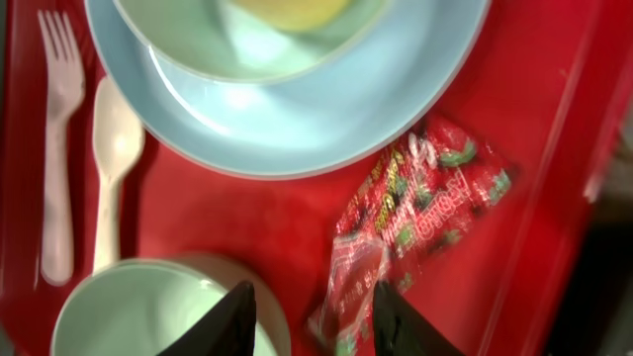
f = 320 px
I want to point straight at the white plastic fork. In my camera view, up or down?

Up

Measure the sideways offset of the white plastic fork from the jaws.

Left 0.142 m

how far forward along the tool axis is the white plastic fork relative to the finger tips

0.115 m

